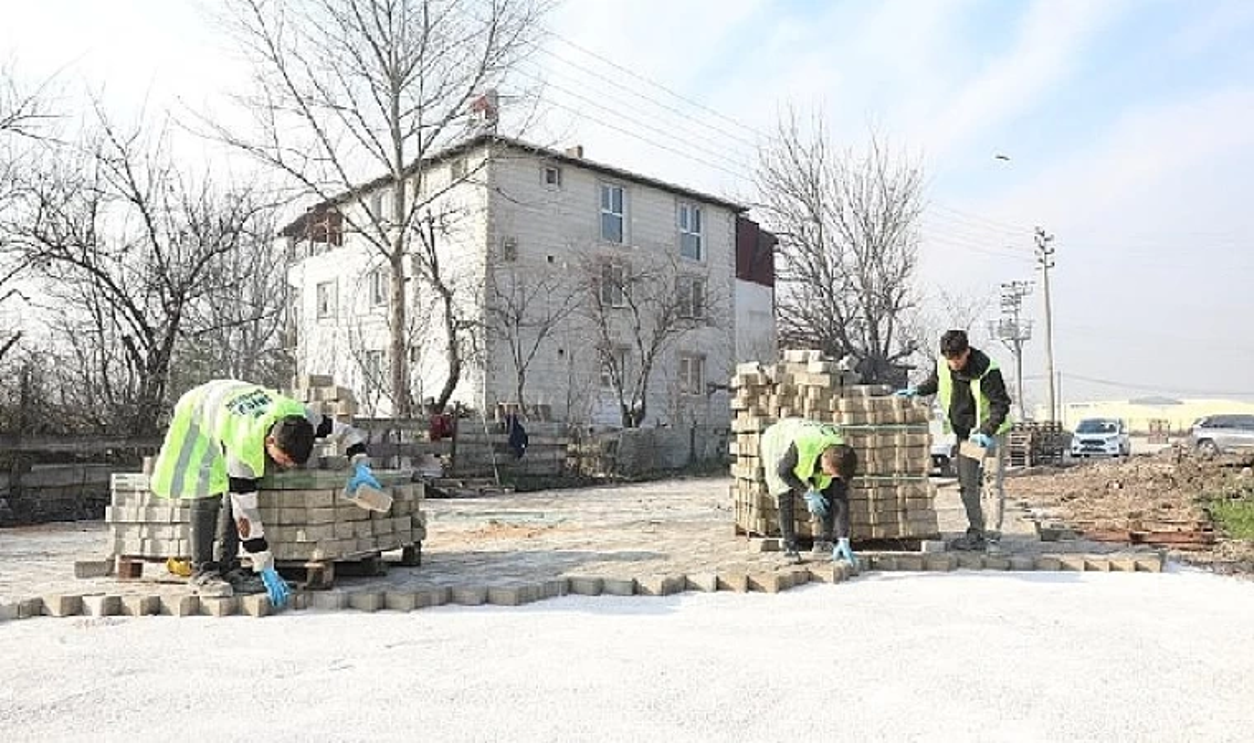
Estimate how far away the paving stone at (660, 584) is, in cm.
680.5
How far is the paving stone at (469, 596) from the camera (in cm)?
648.0
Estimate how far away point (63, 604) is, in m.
6.160
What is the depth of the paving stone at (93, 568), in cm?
751.2
